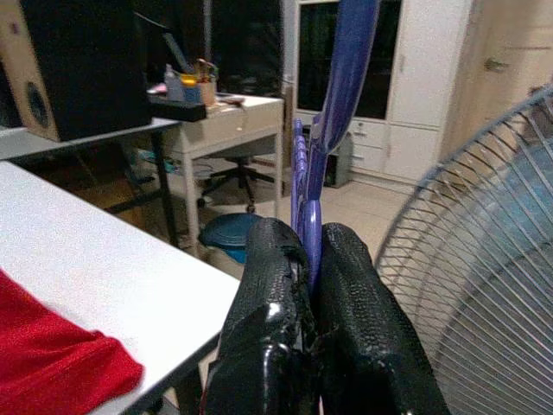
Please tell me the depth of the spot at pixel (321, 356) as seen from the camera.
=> It's roughly 2.5 in from the lens.
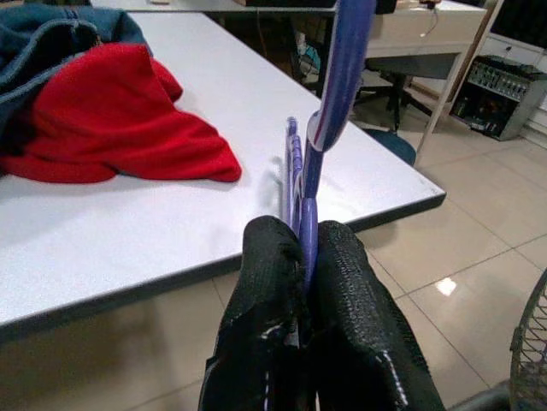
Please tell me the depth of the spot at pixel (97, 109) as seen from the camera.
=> It's roughly 10.1 in from the lens.
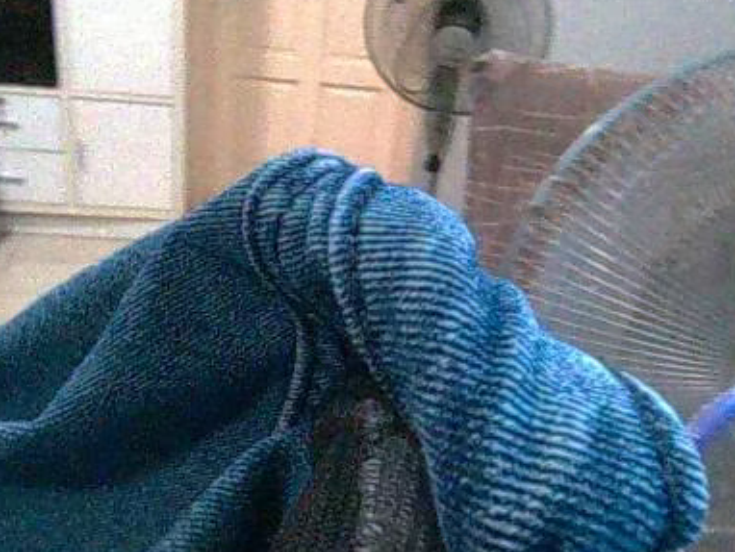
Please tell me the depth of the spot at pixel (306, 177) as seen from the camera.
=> It's roughly 3.5 in from the lens.
